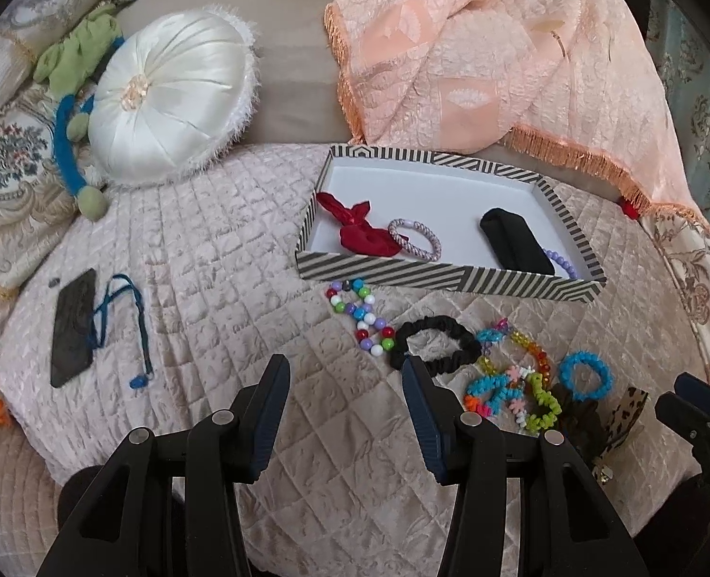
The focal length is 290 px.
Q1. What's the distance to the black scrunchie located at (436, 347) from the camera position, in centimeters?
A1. approximately 23 cm

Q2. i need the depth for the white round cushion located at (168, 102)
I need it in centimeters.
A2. approximately 33 cm

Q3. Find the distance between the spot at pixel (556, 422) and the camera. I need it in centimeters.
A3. approximately 16 cm

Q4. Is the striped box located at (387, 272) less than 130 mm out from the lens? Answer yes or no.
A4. no

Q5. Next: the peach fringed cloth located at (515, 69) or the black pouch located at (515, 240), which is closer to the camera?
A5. the black pouch

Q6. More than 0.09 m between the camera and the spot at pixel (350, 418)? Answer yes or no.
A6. yes

